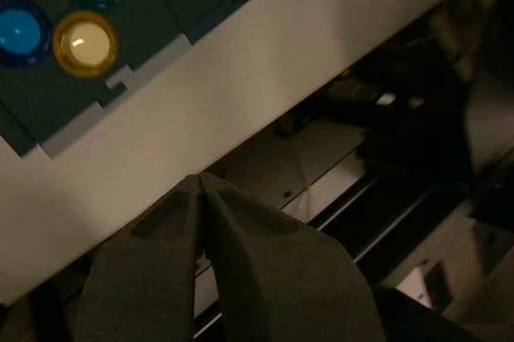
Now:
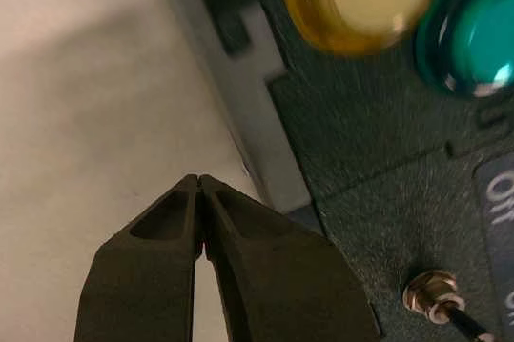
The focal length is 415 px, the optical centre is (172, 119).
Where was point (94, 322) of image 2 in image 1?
on the gripper
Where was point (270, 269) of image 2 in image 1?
on the gripper
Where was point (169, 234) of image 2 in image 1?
on the gripper
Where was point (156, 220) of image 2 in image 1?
on the gripper
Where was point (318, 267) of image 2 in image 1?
on the gripper
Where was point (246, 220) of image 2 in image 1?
on the gripper
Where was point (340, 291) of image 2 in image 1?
on the gripper
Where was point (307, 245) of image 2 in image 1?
on the gripper
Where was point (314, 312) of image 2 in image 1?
on the gripper
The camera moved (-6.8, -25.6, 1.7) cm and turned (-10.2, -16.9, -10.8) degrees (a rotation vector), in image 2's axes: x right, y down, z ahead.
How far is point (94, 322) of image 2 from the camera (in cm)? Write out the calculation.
Match in image 1: it moves with the camera, so can't triangulate
Depth by eye ≈ 6.9 cm
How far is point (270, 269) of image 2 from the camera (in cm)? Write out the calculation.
Match in image 1: it moves with the camera, so can't triangulate
Depth by eye ≈ 7.6 cm
